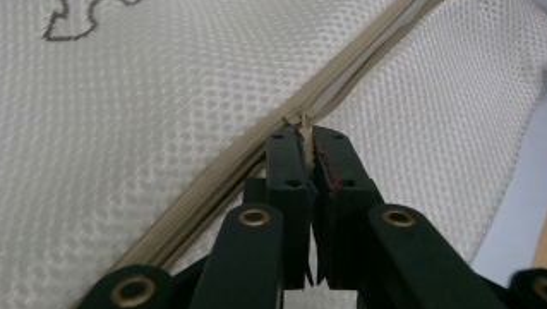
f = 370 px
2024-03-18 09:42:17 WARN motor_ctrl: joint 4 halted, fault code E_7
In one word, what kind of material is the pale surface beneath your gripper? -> Mesh
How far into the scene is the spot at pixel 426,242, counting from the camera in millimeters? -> 64 millimeters
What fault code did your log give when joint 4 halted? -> The log gave fault code E_7.
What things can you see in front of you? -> White mesh fabric, a tan zip and your black gripper fingers.
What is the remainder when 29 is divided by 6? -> The remainder is 5.
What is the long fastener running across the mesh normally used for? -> It is used to open and close a fabric item such as a bag.
